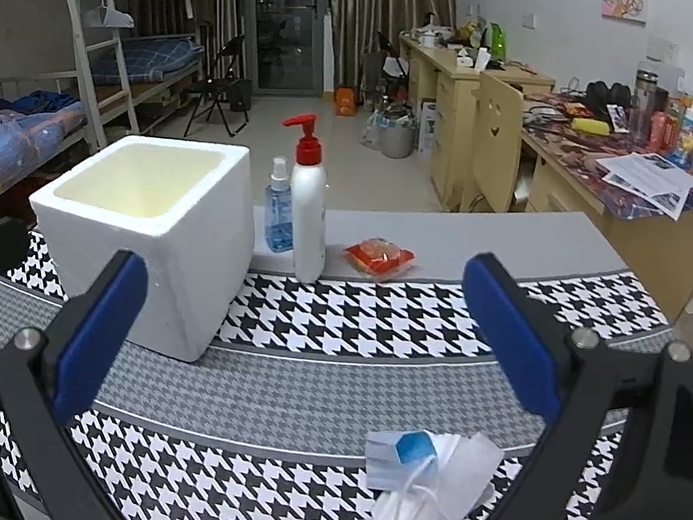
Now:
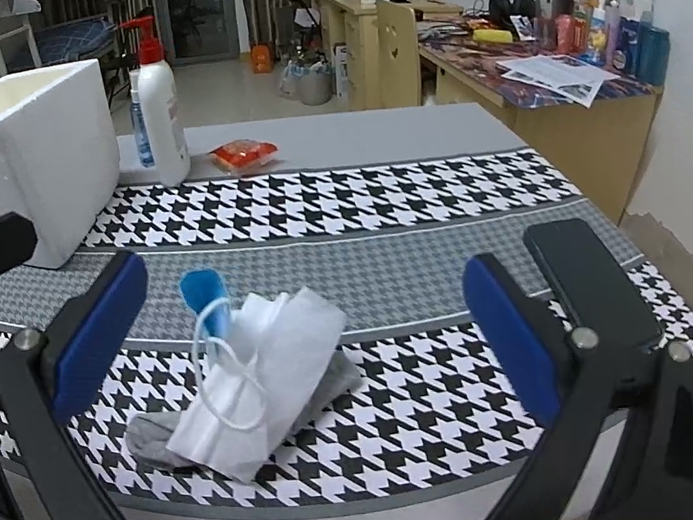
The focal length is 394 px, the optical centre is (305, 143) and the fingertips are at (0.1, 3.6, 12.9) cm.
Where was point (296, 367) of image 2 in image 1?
[461, 495]
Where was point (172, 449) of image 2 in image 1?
out of view
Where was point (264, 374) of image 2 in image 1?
[442, 503]
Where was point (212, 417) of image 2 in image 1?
out of view
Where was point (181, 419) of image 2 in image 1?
out of view
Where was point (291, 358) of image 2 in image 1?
[459, 489]
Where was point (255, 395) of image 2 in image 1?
[435, 519]
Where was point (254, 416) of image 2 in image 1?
out of view
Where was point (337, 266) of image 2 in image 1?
[473, 389]
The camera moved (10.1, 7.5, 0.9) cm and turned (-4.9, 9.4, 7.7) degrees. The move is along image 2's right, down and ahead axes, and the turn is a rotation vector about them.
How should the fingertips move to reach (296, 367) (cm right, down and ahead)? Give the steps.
Same point in image 1: (461, 495)
Lens distortion: too large to triangulate
Depth by eye ~ 18.0 cm
Right of the camera ~ -0.5 cm
Down from the camera ~ 11.6 cm
From the fingertips = (right, down, depth) - fingertips = (-0.5, 11.6, 18.0) - (0.1, 3.6, 12.9) = (-0.6, 8.0, 5.1) cm
Between the fingers? no
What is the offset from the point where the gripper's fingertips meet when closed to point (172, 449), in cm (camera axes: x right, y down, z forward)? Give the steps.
Same point in image 1: out of view, so can't triangulate
Depth by eye ~ 14.4 cm
Right of the camera ~ -6.6 cm
Down from the camera ~ 15.3 cm
From the fingertips = (right, down, depth) - fingertips = (-6.6, 15.3, 14.4) - (0.1, 3.6, 12.9) = (-6.7, 11.7, 1.5) cm
Between the fingers? no
